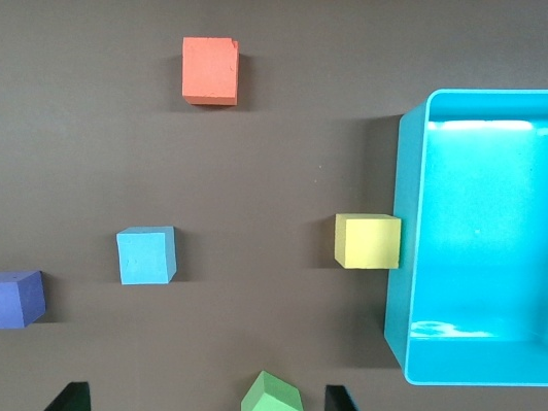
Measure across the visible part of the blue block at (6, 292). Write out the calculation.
Real span ≈ 7.4 cm
Edges: (5, 272), (9, 327)
Span in the image = √((9 − 5)² + (327 − 272)²) = 55 px
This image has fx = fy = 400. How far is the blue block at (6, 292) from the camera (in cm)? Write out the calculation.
Depth = focal length × real span / span in the image = 400 × 7.4 / 55 = 53.8 cm
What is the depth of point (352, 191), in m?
0.51
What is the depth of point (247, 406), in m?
0.54
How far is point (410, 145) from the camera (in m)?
0.45
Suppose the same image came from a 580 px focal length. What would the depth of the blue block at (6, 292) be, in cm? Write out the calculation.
Depth = focal length × real span / span in the image = 580 × 7.4 / 55 = 78.0 cm
